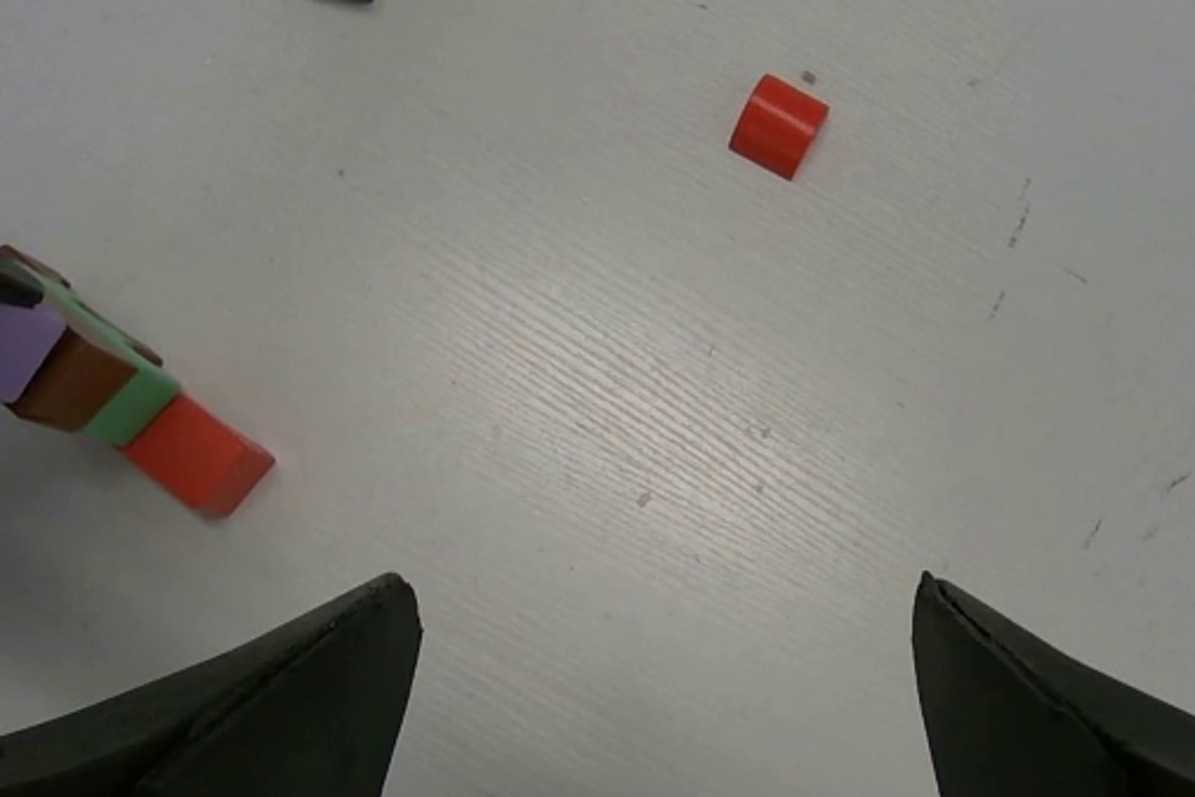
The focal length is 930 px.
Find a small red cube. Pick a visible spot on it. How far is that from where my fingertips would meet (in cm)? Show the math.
Where the fingertips would meet: pixel (663, 598), depth: about 14.9 cm
Small red cube: pixel (778, 123), depth: about 38.1 cm
Forward = object depth - fingertip depth = 38.1 - 14.9 = 23.2 cm
Right of the fingertips: about 3.8 cm
Down from the fingertips: about -17.0 cm
Straight-line distance = sqrt(forward^2 + right^2 + down^2) = sqrt(23.2^2 + 3.8^2 + (-17.0)^2) = 29.0 cm
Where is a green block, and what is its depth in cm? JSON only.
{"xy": [128, 406], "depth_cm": 31.6}
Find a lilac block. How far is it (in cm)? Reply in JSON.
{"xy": [1, 345], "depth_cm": 25.9}
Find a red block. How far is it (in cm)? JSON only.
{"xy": [194, 458], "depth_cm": 33.5}
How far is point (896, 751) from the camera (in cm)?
36.8
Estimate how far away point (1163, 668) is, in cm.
38.0
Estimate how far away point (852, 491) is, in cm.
38.0
